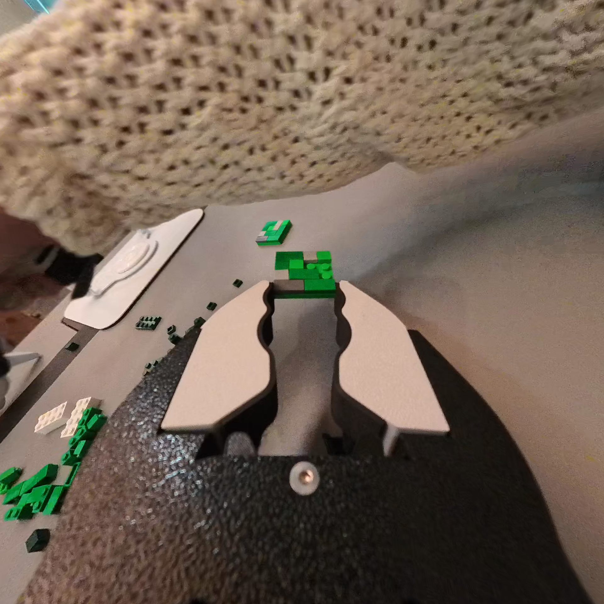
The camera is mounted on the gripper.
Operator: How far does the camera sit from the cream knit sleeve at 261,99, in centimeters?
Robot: 10.2 cm.
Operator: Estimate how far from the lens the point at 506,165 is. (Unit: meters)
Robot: 0.208 m.
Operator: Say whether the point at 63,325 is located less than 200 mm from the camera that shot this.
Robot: No.
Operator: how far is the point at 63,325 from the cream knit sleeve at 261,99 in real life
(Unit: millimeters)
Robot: 443 mm.
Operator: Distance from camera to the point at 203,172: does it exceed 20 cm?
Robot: No.
